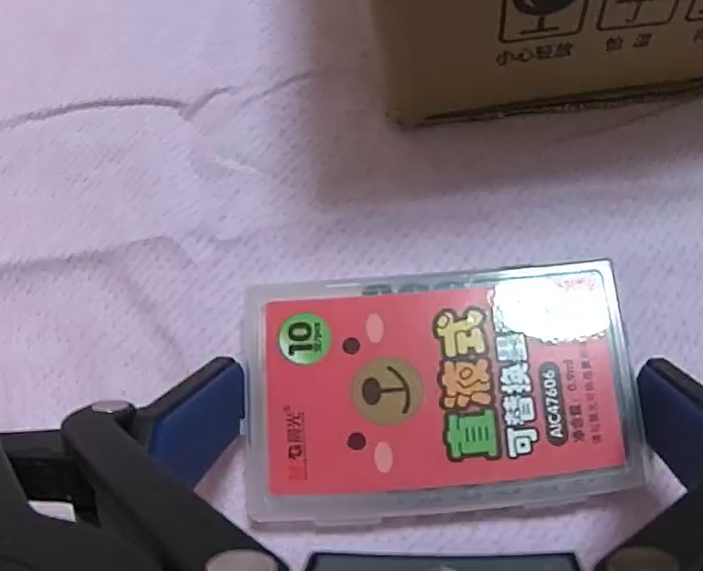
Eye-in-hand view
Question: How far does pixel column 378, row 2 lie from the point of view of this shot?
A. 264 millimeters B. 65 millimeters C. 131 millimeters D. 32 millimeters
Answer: C

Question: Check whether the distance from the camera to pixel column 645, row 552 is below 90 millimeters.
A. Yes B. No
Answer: A

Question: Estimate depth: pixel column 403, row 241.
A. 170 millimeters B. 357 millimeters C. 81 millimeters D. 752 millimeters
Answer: A

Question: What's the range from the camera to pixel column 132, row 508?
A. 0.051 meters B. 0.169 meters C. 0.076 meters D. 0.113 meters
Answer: C

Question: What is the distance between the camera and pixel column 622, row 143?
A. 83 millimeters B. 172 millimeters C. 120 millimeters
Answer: B

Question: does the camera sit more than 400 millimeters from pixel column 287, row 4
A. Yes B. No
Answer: B

